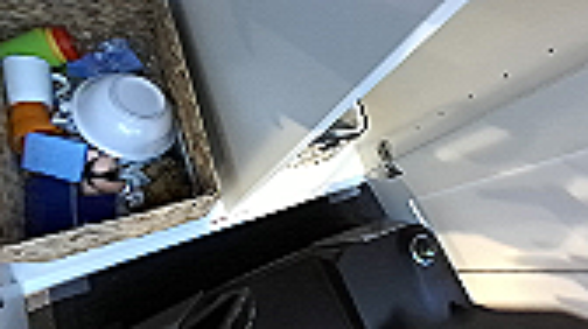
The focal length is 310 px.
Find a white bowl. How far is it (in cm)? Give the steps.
Position in the image: (124, 113)
Edges: (124, 75), (124, 159)
Span in pixels = 159 - 75 = 84 px
Real span ≈ 14.7 cm
Depth = focal length · real span / span in pixels = 310 · 14.7 / 84 = 54.2 cm
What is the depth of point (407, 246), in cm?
59.6
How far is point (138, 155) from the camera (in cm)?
57.1
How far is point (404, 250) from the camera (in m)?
0.592
